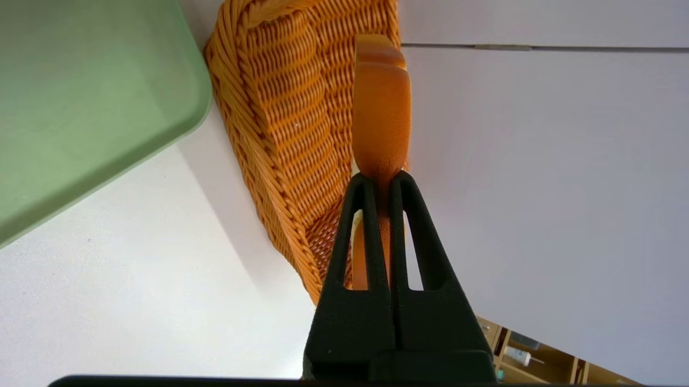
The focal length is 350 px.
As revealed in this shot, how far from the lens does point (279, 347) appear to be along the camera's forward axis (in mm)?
439

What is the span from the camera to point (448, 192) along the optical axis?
0.417 metres

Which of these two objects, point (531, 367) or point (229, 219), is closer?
point (229, 219)

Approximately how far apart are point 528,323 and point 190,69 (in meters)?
0.503

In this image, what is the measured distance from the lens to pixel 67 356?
23.6cm

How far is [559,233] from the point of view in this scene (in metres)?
0.364

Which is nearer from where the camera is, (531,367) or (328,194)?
(328,194)

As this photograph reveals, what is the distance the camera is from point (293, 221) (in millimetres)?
271

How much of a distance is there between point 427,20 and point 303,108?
14.2 centimetres

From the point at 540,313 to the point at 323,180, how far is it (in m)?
0.330

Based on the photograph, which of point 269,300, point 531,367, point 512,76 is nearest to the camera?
point 512,76

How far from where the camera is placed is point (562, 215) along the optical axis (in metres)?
0.350

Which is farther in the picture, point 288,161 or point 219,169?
point 288,161

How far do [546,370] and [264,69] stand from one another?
2.468m

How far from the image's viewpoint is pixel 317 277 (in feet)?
1.031

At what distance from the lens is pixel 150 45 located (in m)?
0.233

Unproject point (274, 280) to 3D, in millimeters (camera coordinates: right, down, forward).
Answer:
(-84, 98, 401)

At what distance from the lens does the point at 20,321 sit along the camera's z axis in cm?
21.0

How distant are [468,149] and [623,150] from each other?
130 mm

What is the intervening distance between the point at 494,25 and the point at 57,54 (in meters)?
0.303

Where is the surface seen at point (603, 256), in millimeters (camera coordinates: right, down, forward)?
(259, 61, 350)

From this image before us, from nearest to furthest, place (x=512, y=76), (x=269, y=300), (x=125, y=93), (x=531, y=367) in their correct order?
(x=125, y=93) → (x=512, y=76) → (x=269, y=300) → (x=531, y=367)

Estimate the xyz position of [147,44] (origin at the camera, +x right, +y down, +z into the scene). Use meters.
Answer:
(-0.133, -0.101, 0.231)
